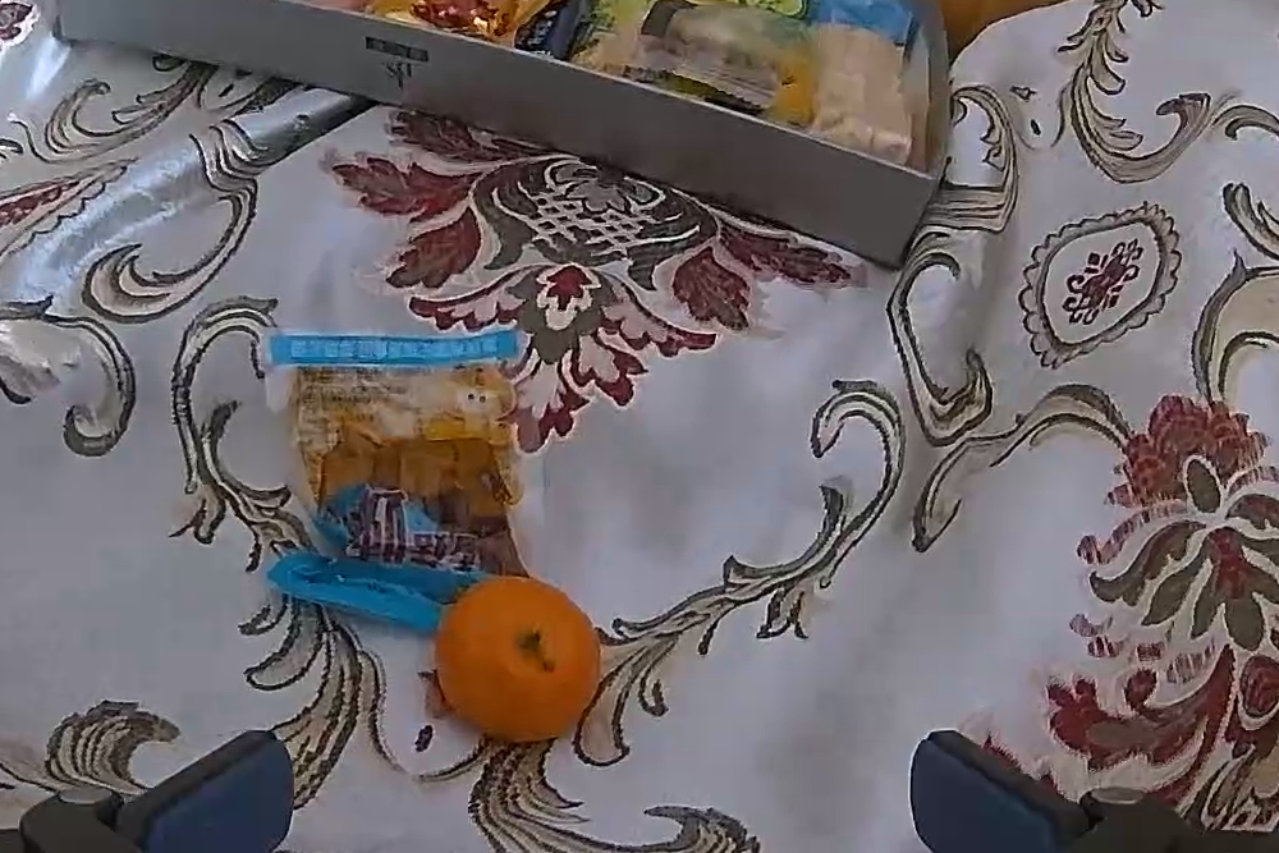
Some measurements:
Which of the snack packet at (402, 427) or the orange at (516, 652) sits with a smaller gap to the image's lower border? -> the orange
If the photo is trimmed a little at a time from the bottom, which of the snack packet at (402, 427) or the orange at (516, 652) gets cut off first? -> the orange
